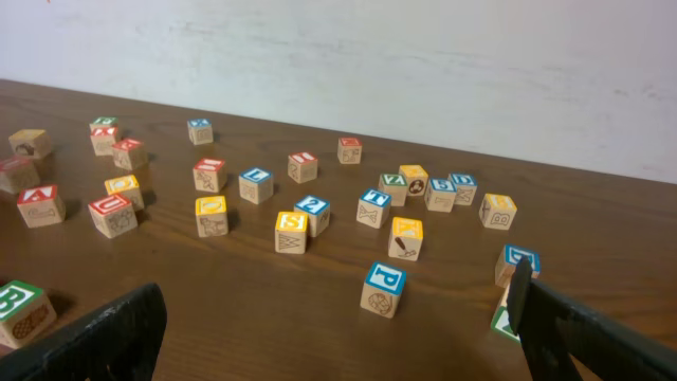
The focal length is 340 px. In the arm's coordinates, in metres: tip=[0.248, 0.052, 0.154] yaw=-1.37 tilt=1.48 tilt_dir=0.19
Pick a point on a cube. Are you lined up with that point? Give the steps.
Cube: at (384, 284)
Going straight down, the gripper lands: below the image
Error right in the image ≈ 0.048 m
Error up in the image ≈ 0.143 m
Image right, in the arm's axes = (cos(yaw), sin(yaw)) = (cos(-1.37), sin(-1.37)) = (0.199, -0.980)
Image up, in the arm's axes = (-sin(yaw), cos(yaw)) = (0.980, 0.199)
Move = error right × image right + error up × image up = 0.048 × (0.199, -0.980) + 0.143 × (0.980, 0.199) = (0.150, -0.019) m
Goal = tip + move = (0.248, 0.052) + (0.150, -0.019) = (0.398, 0.033) m
Length of the move = √(0.150² + (-0.019)²) = 0.151 m
Lined up (within 0.02 m)? 0.151 ≥ 0.02, so no
